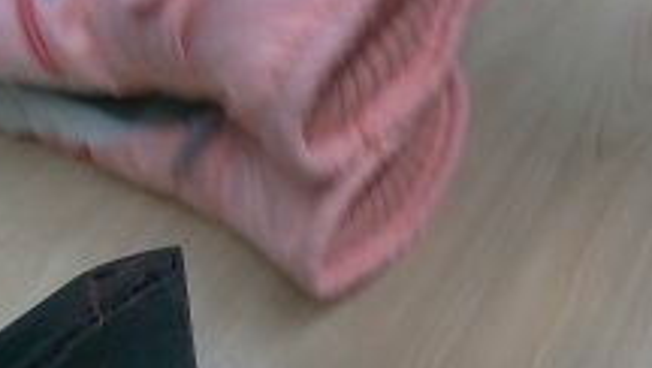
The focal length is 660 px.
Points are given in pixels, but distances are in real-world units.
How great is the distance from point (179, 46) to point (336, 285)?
0.242 feet

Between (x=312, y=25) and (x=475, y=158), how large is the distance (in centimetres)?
10.2

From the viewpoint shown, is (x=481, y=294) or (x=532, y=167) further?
(x=532, y=167)

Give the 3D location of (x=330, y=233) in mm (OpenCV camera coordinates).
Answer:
(2, 13, 176)

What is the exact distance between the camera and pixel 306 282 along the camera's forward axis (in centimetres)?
18.2

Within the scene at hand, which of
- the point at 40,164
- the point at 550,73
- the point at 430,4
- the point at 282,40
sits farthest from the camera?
the point at 550,73

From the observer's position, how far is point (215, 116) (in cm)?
19.8

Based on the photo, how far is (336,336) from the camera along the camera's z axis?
0.19m

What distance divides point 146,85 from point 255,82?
0.155ft

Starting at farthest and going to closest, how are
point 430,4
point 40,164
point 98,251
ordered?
point 40,164
point 98,251
point 430,4

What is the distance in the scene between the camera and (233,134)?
194 millimetres

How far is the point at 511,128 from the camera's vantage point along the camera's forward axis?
247 mm

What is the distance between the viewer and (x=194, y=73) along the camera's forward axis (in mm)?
175

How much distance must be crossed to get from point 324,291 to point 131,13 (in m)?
0.09

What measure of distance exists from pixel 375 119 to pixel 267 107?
3.0 cm

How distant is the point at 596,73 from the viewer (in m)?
0.27

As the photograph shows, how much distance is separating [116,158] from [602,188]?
16.4cm

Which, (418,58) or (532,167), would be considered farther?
(532,167)

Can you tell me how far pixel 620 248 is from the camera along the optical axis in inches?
8.03

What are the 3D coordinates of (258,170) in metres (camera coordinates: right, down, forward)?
(-0.018, -0.003, 0.188)

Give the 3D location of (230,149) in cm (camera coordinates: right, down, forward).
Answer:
(-2.6, -0.9, 19.4)

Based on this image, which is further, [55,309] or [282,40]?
[282,40]

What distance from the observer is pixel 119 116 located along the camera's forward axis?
0.22m
